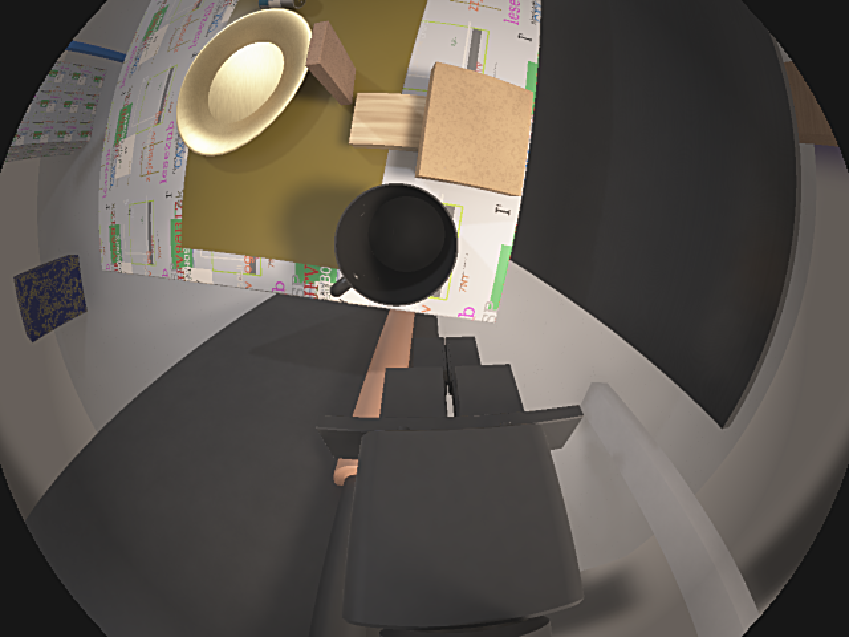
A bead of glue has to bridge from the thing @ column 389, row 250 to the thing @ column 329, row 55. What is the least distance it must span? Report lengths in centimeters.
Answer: About 10.0 cm
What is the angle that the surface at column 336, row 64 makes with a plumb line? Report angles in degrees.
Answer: About 0°
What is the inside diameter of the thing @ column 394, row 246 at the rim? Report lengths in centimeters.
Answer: About 7.0 cm
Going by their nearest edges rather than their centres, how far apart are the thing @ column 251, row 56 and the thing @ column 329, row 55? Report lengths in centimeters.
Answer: About 2.9 cm
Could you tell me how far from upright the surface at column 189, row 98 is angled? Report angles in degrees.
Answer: About 64°
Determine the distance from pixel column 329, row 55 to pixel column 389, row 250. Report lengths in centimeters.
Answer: About 17.2 cm
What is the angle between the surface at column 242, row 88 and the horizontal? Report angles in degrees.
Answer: About 0°
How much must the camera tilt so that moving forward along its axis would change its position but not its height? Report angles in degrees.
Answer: About 68°
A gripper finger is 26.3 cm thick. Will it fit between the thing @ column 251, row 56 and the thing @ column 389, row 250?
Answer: No
